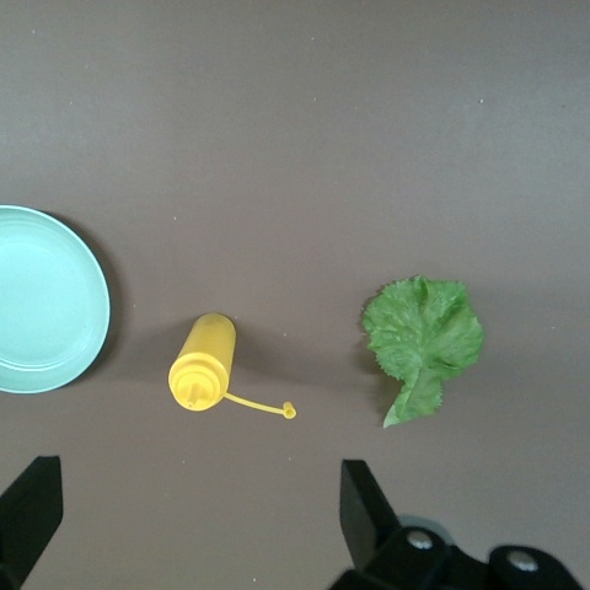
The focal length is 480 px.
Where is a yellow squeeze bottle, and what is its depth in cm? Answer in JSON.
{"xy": [199, 377], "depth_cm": 36.1}
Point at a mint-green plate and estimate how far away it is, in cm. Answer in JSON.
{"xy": [14, 289], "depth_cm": 50.2}
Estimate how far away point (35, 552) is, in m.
0.13
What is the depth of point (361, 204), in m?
0.47
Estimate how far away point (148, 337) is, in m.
0.51
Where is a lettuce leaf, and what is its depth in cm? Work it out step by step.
Pixel: (423, 328)
Edge pixels: (412, 278), (439, 406)
Apparent size = √((439 − 412)² + (406 − 278)²) = 131 px
Real size ≈ 14.1 cm
Distance from the camera = focal length × real size / apparent size = 480 × 14.1 / 131 = 51.7 cm
